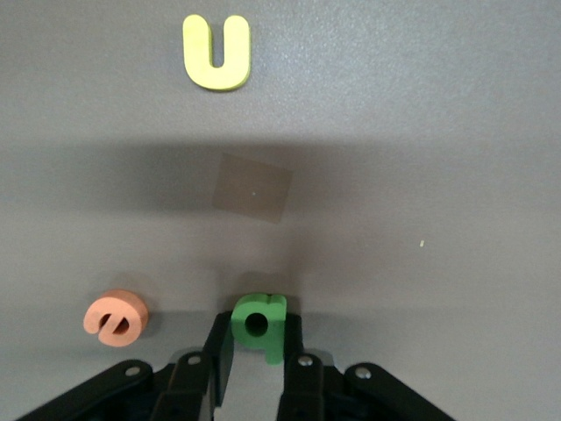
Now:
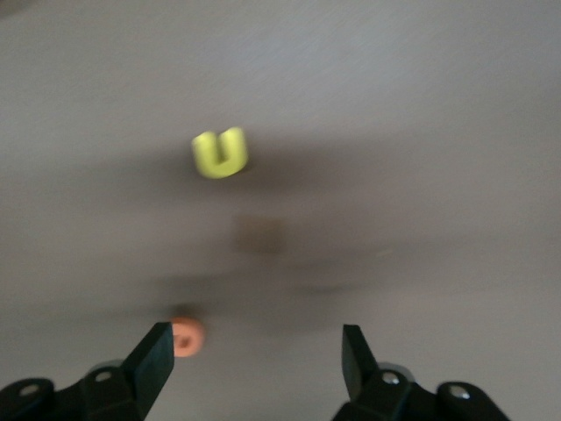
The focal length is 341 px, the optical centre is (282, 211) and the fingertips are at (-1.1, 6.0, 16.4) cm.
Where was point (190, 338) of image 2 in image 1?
[125, 321]
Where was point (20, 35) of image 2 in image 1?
out of view
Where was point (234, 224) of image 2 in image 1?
[222, 164]
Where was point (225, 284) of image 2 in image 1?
[191, 253]
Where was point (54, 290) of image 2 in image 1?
out of view
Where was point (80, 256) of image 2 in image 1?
out of view
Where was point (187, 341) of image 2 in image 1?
[120, 325]
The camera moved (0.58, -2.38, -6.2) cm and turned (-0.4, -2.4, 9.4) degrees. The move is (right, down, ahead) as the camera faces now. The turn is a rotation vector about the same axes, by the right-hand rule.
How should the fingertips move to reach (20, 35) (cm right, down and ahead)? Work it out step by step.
Same point in image 1: out of view, so can't triangulate
Depth by eye ≈ 17.5 cm
Right of the camera ≈ -13.6 cm
Down from the camera ≈ -9.2 cm
From the fingertips = (right, down, depth) − fingertips = (-13.6, -9.2, 17.5) − (-1.1, 6.0, 16.4) = (-12.5, -15.2, 1.1) cm
Between the fingers? no
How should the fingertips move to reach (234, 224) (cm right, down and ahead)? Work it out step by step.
Same point in image 1: (222, 164)
Lens distortion: small
Corrected for the turn = (222, 164) rotated by (0.4, 2.4, -9.4) degrees = (230, 171)
Shift in y = 171 − 224 = -53 px
Pixels from centre = 171 − 211 = -40 px
Depth = (focal length × move down − pixels from centre × move ahead) / shift = (341 × (-2.38) − (-40) × (-6.2)) / (-53) = (-811.58 − 248) / (-53) = -1059.58 / (-53) = 20.0 cm
Right of the camera = (x − centre x) × depth / focal length = (234 − 282) × 20.0 / 341 = -2.8 cm
Down from the camera = (y − centre y) × depth / focal length = (224 − 211) × 20.0 / 341 = 0.8 cm
From the fingertips = (right, down, depth) − fingertips = (-2.8, 0.8, 20.0) − (-1.1, 6.0, 16.4) = (-1.7, -5.2, 3.6) cm
Between the fingers? no
